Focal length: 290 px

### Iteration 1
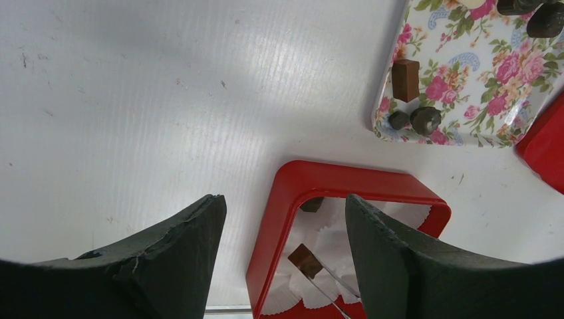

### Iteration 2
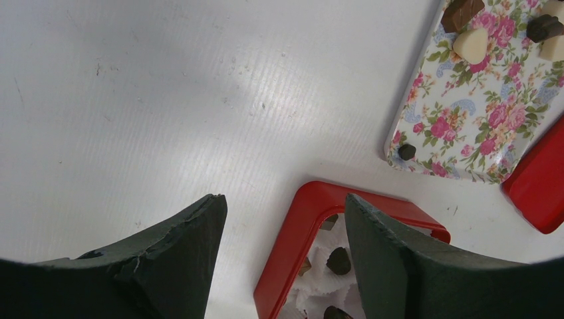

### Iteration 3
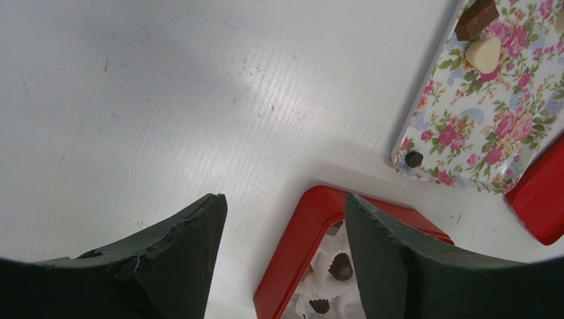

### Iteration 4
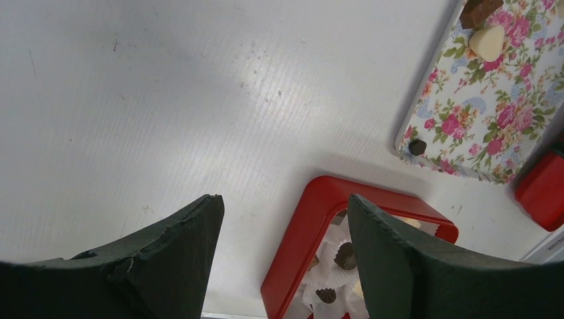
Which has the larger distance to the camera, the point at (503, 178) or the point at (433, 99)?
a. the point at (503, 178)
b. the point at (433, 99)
a. the point at (503, 178)
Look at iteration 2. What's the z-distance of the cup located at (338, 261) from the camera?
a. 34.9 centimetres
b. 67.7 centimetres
a. 34.9 centimetres
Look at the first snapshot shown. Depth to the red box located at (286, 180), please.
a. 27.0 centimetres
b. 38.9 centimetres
a. 27.0 centimetres
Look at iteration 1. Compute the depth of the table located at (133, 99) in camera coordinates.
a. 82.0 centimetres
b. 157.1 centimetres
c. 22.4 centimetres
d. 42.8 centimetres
c. 22.4 centimetres
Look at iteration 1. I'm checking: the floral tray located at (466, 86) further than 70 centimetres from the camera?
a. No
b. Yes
a. No
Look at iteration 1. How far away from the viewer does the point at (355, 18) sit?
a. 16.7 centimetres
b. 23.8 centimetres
b. 23.8 centimetres
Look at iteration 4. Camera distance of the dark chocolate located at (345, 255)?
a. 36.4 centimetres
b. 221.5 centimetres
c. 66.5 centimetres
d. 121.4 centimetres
a. 36.4 centimetres
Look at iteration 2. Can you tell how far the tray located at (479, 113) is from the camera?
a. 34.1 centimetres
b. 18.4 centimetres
a. 34.1 centimetres
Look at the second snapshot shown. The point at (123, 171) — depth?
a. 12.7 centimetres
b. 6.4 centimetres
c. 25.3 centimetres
c. 25.3 centimetres
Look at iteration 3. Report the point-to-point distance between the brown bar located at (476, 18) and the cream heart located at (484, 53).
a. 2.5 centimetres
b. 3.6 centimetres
b. 3.6 centimetres
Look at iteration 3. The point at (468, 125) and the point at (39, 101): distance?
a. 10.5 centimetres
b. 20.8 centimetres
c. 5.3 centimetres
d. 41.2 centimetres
d. 41.2 centimetres
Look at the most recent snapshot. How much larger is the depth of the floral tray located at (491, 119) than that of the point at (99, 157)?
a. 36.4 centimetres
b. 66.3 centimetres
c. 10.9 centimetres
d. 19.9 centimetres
c. 10.9 centimetres
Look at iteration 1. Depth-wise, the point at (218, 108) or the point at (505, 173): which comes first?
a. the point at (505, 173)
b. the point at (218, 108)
b. the point at (218, 108)
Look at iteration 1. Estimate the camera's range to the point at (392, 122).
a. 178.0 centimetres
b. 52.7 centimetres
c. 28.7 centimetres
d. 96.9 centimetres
c. 28.7 centimetres
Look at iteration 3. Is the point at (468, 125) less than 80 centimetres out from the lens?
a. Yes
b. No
a. Yes
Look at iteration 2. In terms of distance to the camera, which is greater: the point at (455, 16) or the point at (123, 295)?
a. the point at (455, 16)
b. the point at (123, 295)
a. the point at (455, 16)
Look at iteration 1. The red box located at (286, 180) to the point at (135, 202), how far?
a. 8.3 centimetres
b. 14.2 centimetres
b. 14.2 centimetres
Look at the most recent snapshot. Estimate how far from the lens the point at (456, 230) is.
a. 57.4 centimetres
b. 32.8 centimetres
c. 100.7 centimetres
b. 32.8 centimetres
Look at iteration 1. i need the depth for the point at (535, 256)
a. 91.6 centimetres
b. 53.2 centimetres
b. 53.2 centimetres
